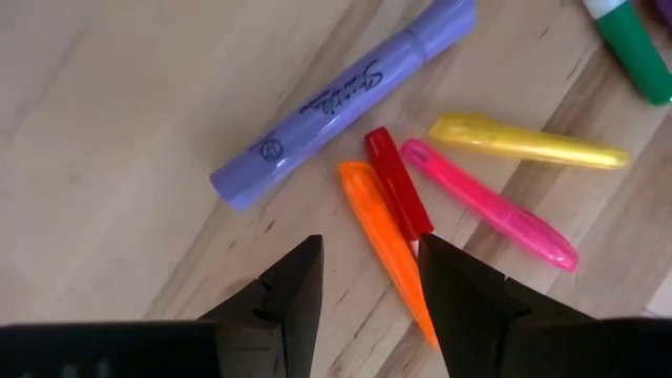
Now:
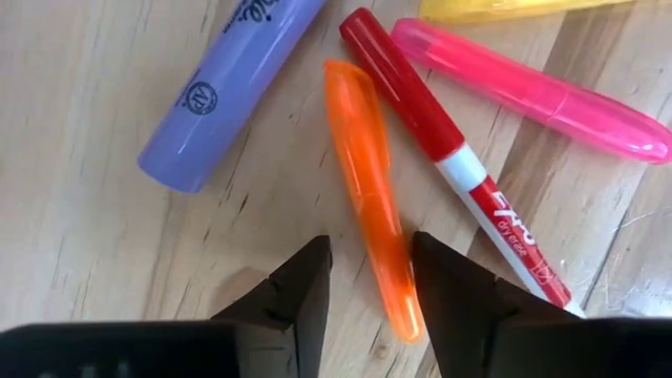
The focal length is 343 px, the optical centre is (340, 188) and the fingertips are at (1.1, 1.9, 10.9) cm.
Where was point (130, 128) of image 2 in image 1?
[208, 151]
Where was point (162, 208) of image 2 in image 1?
[208, 214]
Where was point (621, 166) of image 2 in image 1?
[542, 267]
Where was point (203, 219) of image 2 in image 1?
[234, 230]
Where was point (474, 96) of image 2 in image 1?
[450, 197]
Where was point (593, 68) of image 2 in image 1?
[534, 198]
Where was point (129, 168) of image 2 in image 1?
[198, 178]
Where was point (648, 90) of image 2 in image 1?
[566, 223]
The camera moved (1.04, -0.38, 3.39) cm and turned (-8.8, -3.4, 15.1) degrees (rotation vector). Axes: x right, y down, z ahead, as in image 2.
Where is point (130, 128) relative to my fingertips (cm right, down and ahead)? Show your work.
In image 1: (208, 151)
Lens distortion: small
With the camera's turn undone = (208, 151) rotated by (8.8, 3.4, -15.1) degrees = (216, 132)
Disparity in x = 216 - 130 = 86 px
Pixels from centre = 216 - 340 = -124 px
Depth = (focal length · move right - pixels from centre · move ahead) / disparity = (343 · 1.04 - (-124) · 3.39) / 86 = (356.72 - (-420.36)) / 86 = 777.08 / 86 = 9.0 cm
Right of the camera = (x - centre x) · depth / focal length = (130 - 340) · 9.0 / 343 = -5.5 cm
Down from the camera = (y - centre y) · depth / focal length = (128 - 188) · 9.0 / 343 = -1.6 cm
From the fingertips = (right, down, depth) - fingertips = (-5.5, -1.6, 9.0) - (1.1, 1.9, 10.9) = (-6.6, -3.5, -1.9) cm
If I closed now, would that point be between the fingertips? no
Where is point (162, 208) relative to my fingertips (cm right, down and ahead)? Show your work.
In image 1: (208, 214)
Lens distortion: small
With the camera's turn undone = (208, 214) rotated by (8.8, 3.4, -15.1) degrees = (236, 192)
Disparity in x = 236 - 162 = 74 px
Pixels from centre = 236 - 340 = -104 px
Depth = (focal length · move right - pixels from centre · move ahead) / disparity = (343 · 1.04 - (-104) · 3.39) / 74 = (356.72 - (-352.56)) / 74 = 709.28 / 74 = 9.6 cm
Right of the camera = (x - centre x) · depth / focal length = (162 - 340) · 9.6 / 343 = -5.0 cm
Down from the camera = (y - centre y) · depth / focal length = (208 - 188) · 9.6 / 343 = 0.6 cm
From the fingertips = (right, down, depth) - fingertips = (-5.0, 0.6, 9.6) - (1.1, 1.9, 10.9) = (-6.1, -1.3, -1.3) cm
If I closed now, would that point be between the fingertips? no
